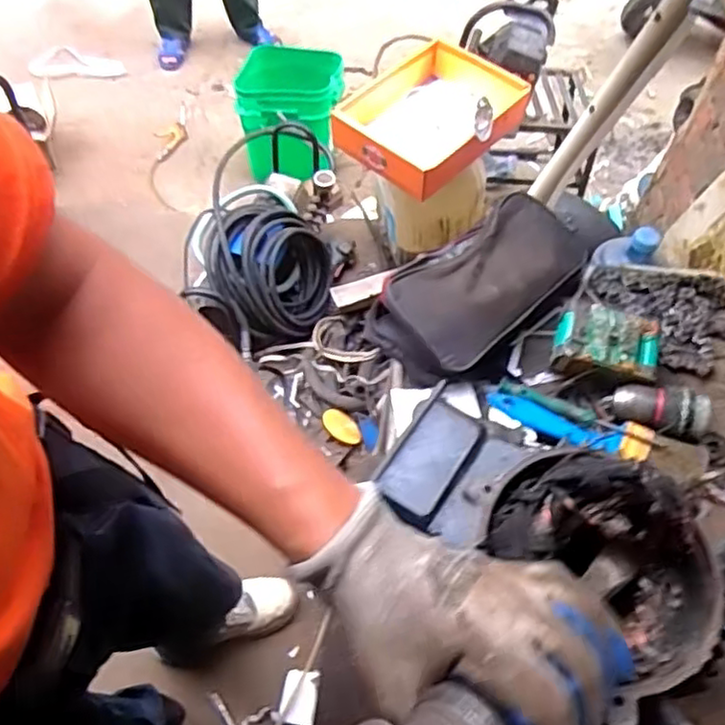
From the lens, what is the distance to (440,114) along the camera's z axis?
4.812 feet

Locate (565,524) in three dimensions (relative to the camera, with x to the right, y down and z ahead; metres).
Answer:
(0.114, 0.091, 0.371)

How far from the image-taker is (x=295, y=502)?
1.050 feet

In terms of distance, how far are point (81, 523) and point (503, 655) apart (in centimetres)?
36.0

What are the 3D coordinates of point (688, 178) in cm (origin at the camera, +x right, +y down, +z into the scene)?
(70.1, -39.5, 142.4)

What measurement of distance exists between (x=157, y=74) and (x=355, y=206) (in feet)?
3.523

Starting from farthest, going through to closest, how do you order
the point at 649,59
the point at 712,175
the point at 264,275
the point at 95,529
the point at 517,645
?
the point at 264,275 > the point at 712,175 > the point at 649,59 > the point at 95,529 > the point at 517,645

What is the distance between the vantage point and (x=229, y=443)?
32.4cm

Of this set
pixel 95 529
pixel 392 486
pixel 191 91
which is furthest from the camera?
pixel 191 91

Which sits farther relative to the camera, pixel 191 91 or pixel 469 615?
pixel 191 91

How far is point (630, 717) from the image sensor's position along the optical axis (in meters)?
0.336

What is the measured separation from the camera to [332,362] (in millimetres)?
1552

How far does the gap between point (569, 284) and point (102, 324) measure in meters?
0.509

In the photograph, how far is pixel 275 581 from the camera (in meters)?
1.280

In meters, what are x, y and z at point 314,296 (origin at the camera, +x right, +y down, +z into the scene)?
(-0.120, -0.163, 1.639)

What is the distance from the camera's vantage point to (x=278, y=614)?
1.230 m

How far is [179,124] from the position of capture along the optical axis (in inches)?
85.63

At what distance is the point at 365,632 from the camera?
298mm

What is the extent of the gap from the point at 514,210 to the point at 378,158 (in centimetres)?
76.0

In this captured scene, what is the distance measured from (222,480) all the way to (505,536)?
159mm

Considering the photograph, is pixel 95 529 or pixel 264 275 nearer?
pixel 95 529

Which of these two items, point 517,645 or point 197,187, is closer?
point 517,645

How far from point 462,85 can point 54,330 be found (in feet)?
4.609
